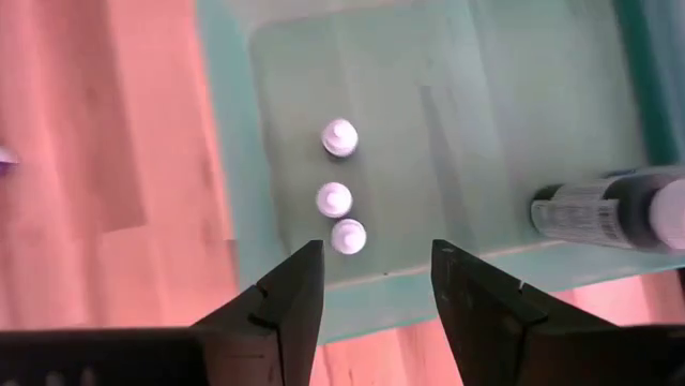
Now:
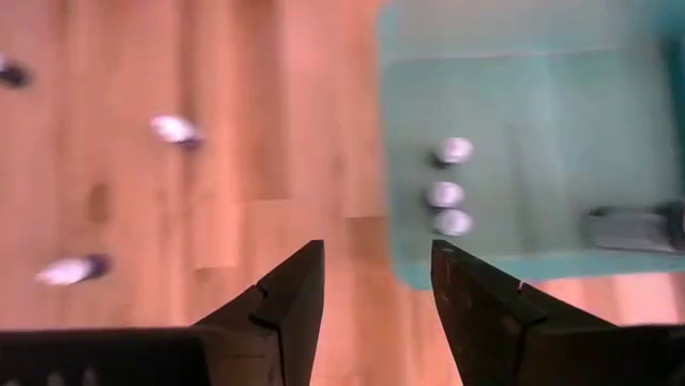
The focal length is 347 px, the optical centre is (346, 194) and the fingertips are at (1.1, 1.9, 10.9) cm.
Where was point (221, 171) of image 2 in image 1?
[46, 199]
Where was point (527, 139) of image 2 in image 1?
[446, 110]
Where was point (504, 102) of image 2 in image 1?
[413, 63]
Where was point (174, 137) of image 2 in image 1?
out of view
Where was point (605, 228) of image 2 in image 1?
[554, 215]
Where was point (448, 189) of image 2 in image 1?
[336, 192]
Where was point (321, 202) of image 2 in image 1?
[187, 223]
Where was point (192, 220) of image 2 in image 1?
[13, 270]
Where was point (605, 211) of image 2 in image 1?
[554, 192]
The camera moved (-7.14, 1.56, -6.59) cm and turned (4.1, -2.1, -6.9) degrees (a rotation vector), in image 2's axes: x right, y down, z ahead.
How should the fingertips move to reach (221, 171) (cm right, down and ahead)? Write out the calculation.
Match in image 1: (46, 199)
Lens distortion: small
Without the rotation = (46, 199) rotated by (-4.1, 2.1, 6.9) degrees = (68, 189)
Parallax in x = 68 - 221 = -153 px
Pixels from centre = 68 - 346 = -278 px
Depth = (focal length · move right - pixels from centre · move ahead) / parallax = (347 · (-7.14) - (-278) · (-6.59)) / (-153) = (-2477.58 - 1832.02) / (-153) = -4309.6 / (-153) = 28.2 cm
Right of the camera = (x - centre x) · depth / focal length = (221 - 346) · 28.2 / 347 = -10.2 cm
Down from the camera = (y - centre y) · depth / focal length = (171 - 194) · 28.2 / 347 = -1.9 cm
Offset = (right, down, depth) - fingertips = (-10.2, -1.9, 28.2) - (1.1, 1.9, 10.9) = (-11.3, -3.8, 17.3) cm
Between the fingers? no
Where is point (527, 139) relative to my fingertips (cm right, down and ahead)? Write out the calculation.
Match in image 1: (446, 110)
Lens distortion: small
Without the rotation = (446, 110) rotated by (-4.1, 2.1, 6.9) degrees = (466, 148)
Parallax in x = 466 - 527 = -61 px
Pixels from centre = 466 - 346 = 120 px
Depth = (focal length · move right - pixels from centre · move ahead) / parallax = (347 · (-7.14) - 120 · (-6.59)) / (-61) = (-2477.58 - (-790.8)) / (-61) = -1686.78 / (-61) = 27.7 cm
Right of the camera = (x - centre x) · depth / focal length = (527 - 346) · 27.7 / 347 = 14.4 cm
Down from the camera = (y - centre y) · depth / focal length = (139 - 194) · 27.7 / 347 = -4.4 cm
Offset = (right, down, depth) - fingertips = (14.4, -4.4, 27.7) - (1.1, 1.9, 10.9) = (13.3, -6.3, 16.8) cm
Between the fingers? no
